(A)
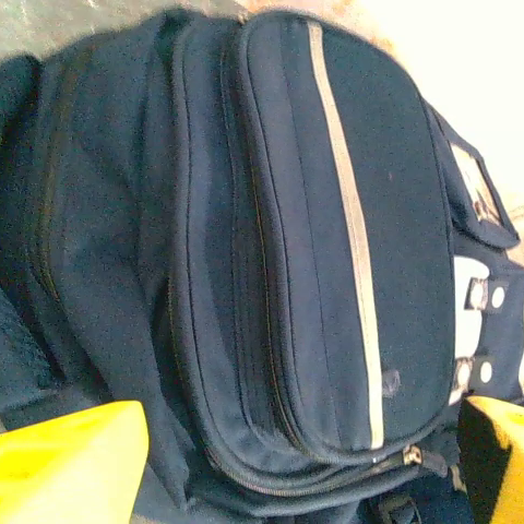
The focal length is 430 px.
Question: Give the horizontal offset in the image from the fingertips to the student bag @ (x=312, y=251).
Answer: 0.2 in to the right

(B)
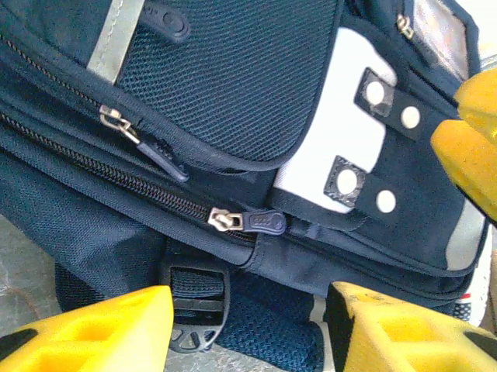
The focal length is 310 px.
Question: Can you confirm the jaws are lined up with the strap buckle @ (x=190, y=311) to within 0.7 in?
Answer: no

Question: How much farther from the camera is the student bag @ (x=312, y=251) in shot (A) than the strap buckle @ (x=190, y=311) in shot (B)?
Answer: 2.0 in

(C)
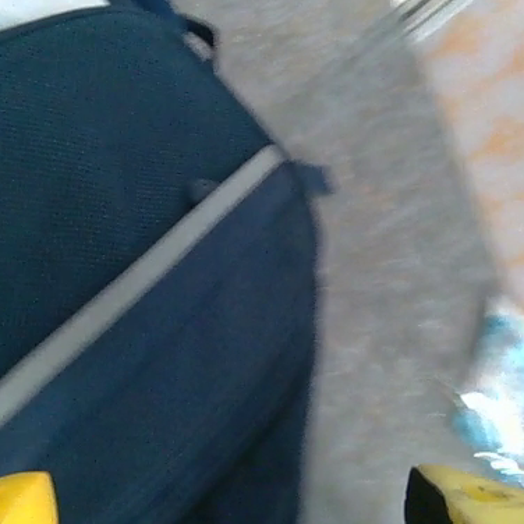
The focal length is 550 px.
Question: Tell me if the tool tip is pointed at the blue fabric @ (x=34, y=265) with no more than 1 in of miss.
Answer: no

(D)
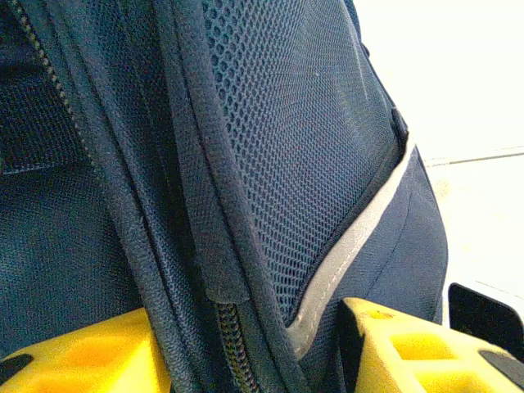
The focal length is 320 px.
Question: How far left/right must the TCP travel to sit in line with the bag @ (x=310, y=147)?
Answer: 0.5 in to the right

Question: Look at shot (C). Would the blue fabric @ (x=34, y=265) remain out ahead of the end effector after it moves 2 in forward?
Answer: yes

